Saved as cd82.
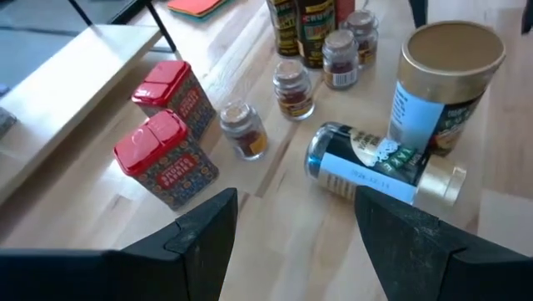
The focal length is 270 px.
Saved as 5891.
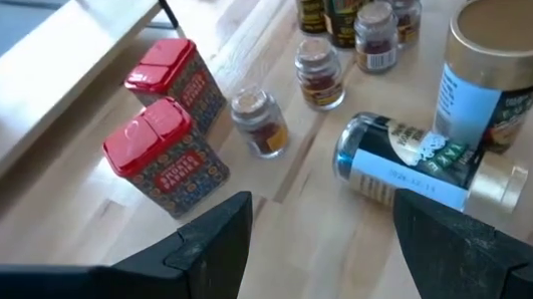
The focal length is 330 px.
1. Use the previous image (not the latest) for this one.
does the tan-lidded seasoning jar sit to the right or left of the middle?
right
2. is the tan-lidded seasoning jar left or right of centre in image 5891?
right
